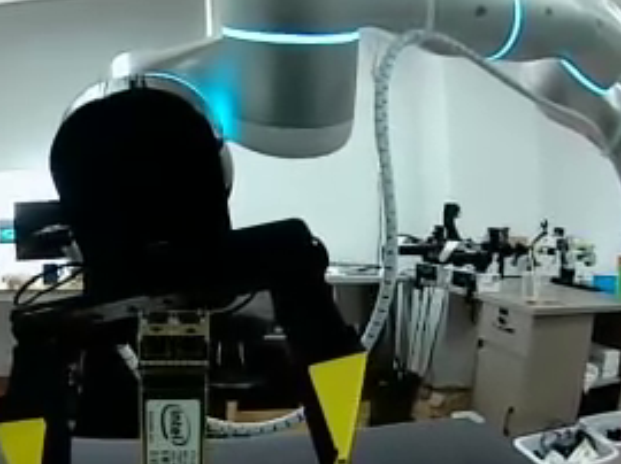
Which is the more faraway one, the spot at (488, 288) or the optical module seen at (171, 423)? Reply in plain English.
Measured from the camera, the farther of the spot at (488, 288) and the optical module seen at (171, 423) is the spot at (488, 288).
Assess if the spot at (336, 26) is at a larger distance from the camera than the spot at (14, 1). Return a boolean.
false
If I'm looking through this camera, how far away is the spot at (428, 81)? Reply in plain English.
Along the camera's viewing axis, the spot at (428, 81) is 3.13 m out.
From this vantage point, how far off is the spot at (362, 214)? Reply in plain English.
In this image, the depth of the spot at (362, 214) is roughly 3.07 m.
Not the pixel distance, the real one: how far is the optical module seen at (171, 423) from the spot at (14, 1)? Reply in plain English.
The distance from the optical module seen at (171, 423) to the spot at (14, 1) is 3.49 m.
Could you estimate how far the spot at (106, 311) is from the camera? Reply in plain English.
The camera sees the spot at (106, 311) at a depth of 0.19 m.
